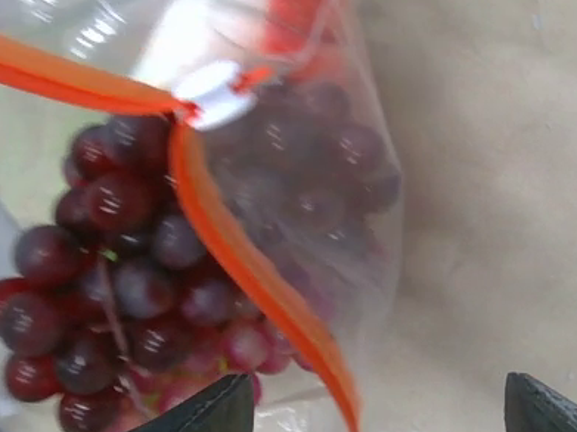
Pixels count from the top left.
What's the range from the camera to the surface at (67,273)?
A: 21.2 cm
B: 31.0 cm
A
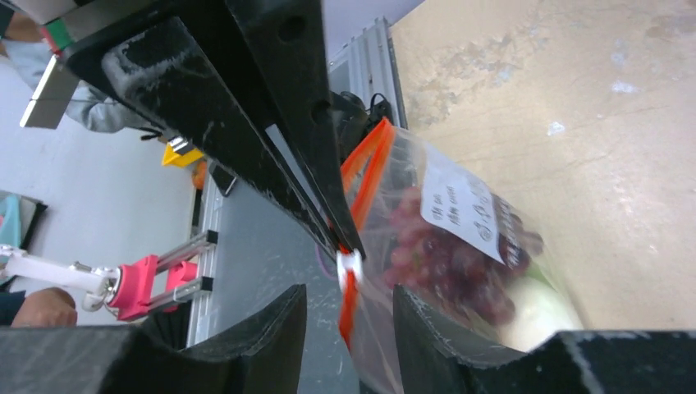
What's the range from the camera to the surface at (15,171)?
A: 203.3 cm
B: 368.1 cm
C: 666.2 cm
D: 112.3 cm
A
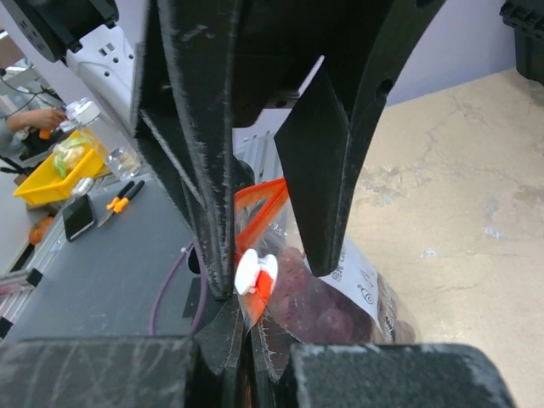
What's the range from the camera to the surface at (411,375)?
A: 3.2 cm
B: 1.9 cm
A
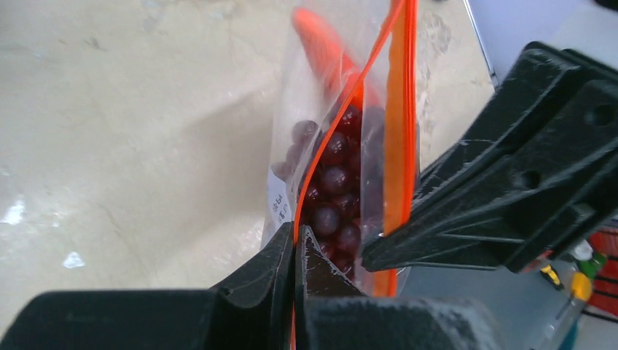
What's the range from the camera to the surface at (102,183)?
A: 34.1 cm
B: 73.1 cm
A
